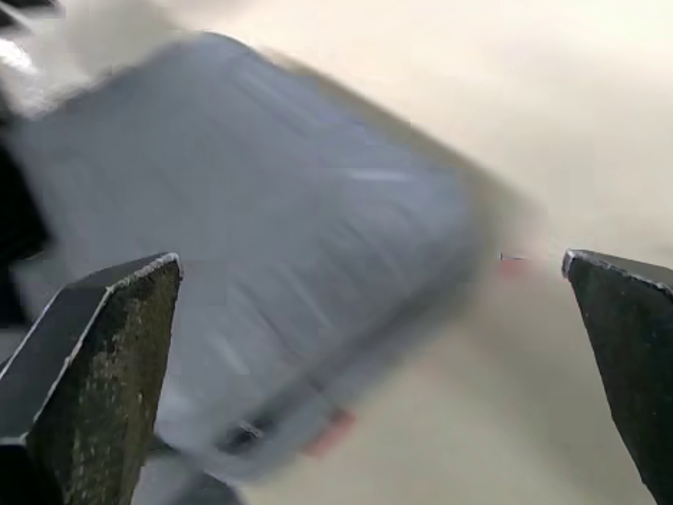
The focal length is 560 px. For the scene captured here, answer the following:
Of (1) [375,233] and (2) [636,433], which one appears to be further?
(1) [375,233]

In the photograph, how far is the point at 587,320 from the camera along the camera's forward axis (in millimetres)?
96

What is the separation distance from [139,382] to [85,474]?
1.7cm

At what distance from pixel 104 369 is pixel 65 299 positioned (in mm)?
11

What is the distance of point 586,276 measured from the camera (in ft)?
0.313

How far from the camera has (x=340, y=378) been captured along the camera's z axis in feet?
0.596

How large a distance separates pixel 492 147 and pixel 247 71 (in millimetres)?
138

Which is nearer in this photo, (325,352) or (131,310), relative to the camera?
(131,310)

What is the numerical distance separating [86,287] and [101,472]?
2.3 cm

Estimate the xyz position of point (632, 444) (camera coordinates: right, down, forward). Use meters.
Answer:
(0.042, 0.027, 0.081)

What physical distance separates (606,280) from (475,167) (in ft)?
0.410

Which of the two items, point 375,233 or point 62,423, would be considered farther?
point 375,233

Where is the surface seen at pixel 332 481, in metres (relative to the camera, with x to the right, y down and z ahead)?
(-0.001, 0.069, 0.172)

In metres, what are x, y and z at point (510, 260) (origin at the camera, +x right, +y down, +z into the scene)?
(0.055, 0.002, 0.183)

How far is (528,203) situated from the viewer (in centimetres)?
19.3

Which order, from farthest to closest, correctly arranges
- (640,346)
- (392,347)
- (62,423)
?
(392,347)
(640,346)
(62,423)

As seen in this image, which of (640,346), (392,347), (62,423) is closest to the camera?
(62,423)

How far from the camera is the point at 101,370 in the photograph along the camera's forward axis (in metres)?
0.066

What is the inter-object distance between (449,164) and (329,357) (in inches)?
3.38

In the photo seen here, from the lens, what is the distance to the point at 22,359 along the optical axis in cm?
6.0

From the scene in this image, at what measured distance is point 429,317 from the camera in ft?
0.593

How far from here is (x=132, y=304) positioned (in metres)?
0.075

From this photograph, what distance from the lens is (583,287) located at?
0.318 feet
